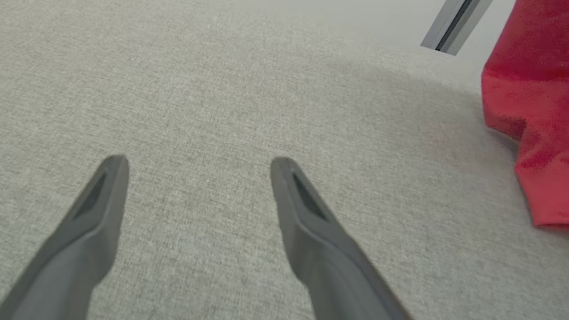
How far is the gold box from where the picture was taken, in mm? not in frame
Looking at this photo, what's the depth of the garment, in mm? 270
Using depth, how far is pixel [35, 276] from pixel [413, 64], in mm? 361
